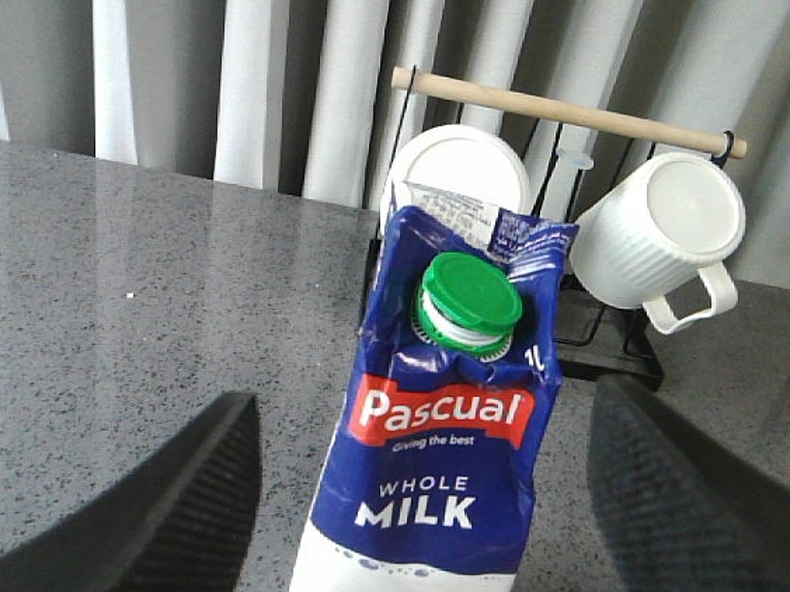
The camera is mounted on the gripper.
> How wide does the hand have to open to take the cup at pixel x=664, y=229 (cm)? Roughly is fine.
11
> Looking at this photo, what's the depth of the cup at pixel x=664, y=229 (cm)? Roughly is fine.
42
